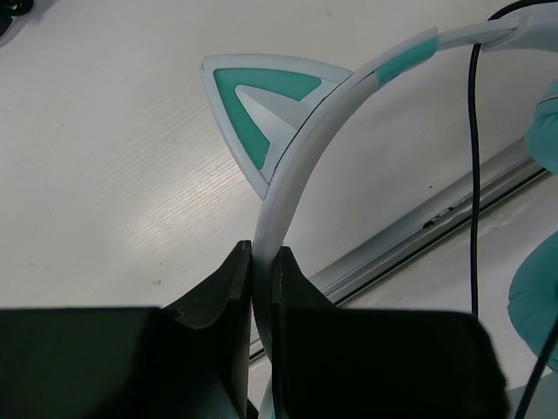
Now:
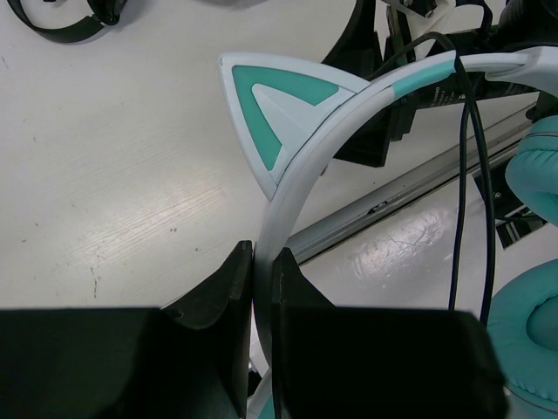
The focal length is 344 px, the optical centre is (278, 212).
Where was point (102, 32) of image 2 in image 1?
[17, 26]
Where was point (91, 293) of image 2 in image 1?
hidden
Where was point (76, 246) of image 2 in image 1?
hidden
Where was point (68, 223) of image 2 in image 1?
[31, 287]
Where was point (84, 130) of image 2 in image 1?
[24, 168]
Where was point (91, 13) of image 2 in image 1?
out of view
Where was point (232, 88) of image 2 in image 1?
moved
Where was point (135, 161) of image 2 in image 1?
[94, 201]
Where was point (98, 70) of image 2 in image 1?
[23, 83]
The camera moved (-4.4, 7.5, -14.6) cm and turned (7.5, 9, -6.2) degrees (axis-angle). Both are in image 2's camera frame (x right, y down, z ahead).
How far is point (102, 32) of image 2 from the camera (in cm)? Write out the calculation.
Same point in image 1: (17, 26)
Lens distortion: small
With the camera's turn undone = (17, 26) rotated by (-7.5, -9, 6.2) degrees = (-35, 29)
Shift in x = -35 - 102 = -137 px
Pixels from centre = -35 - 278 = -313 px
Depth = (focal length * move right - pixels from centre * move ahead) / shift = (344 * (-4.4) - (-313) * (-14.6)) / (-137) = (-1513.6 - 4569.8) / (-137) = -6083.4 / (-137) = 44.4 cm
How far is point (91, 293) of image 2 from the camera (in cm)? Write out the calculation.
Same point in image 1: hidden, so can't triangulate
Estimated depth ~ 44.8 cm
